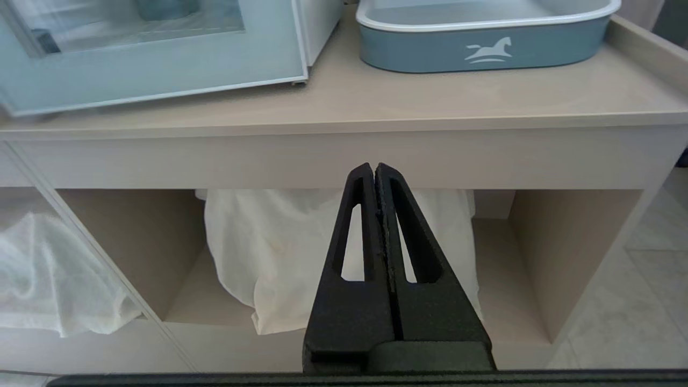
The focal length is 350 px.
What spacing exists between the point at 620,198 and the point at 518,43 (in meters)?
0.256

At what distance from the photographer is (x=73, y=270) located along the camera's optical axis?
0.780 meters

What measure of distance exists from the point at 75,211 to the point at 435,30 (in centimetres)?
61.1

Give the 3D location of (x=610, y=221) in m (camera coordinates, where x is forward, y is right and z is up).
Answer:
(0.496, 0.383, -0.041)

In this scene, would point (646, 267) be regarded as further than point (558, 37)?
Yes

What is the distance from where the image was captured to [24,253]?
78.2cm

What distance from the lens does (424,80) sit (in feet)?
1.463

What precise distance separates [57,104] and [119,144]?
0.153 meters

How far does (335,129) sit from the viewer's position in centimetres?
38.9

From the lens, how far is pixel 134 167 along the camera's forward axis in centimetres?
47.0

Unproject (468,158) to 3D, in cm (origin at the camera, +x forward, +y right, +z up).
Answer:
(40.3, 14.4, 4.0)

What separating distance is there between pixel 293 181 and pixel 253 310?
44.0cm

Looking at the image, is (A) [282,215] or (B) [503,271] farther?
(B) [503,271]

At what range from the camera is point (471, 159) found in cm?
40.4

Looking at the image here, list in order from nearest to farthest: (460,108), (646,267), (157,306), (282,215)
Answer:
1. (460,108)
2. (282,215)
3. (157,306)
4. (646,267)

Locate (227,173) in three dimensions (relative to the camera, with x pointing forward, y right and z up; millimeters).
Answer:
(459, -155, 25)

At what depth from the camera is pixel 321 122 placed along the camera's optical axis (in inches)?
15.23

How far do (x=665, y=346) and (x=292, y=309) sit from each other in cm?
109.6

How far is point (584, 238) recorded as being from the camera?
1.841 feet

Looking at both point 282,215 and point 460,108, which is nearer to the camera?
point 460,108

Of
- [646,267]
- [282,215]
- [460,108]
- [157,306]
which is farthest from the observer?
[646,267]

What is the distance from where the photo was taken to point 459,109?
1.247ft

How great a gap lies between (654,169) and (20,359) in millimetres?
1545
